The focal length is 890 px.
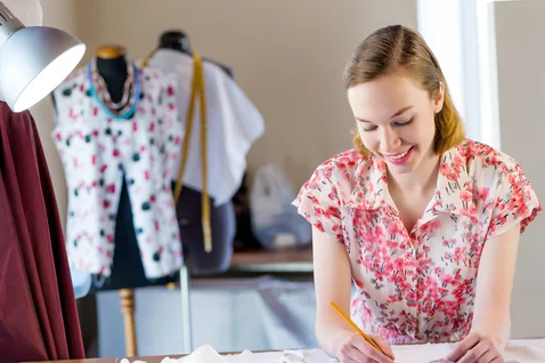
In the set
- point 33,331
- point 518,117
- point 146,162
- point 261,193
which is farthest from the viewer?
point 261,193

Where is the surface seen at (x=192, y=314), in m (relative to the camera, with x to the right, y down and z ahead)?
(-0.39, 0.64, 4.32)

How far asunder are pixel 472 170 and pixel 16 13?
3.16 feet

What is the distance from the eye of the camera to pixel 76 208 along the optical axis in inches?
135

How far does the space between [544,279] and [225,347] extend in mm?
1999

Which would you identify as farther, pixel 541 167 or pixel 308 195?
pixel 541 167

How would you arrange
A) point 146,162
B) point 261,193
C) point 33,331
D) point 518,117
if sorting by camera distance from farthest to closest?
point 261,193 → point 146,162 → point 518,117 → point 33,331

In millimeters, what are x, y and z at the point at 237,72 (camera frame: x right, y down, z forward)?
(-194, -607, 4960)

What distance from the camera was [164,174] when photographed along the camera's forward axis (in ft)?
11.5

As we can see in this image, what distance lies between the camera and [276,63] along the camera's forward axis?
495 centimetres

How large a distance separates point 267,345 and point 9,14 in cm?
313

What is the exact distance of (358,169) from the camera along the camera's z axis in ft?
5.89

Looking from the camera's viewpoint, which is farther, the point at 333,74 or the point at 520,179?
the point at 333,74

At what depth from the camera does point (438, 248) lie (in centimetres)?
176

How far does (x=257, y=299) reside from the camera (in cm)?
434

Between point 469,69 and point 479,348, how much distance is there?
2254 mm

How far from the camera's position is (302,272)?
4.50 meters

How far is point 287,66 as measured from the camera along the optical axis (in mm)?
4952

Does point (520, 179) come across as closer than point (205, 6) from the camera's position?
Yes

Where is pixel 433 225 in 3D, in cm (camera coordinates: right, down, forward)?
(32, 9, 176)

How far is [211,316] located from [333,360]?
2.80 meters

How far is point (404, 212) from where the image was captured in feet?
5.86

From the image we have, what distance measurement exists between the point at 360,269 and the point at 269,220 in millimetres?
2641
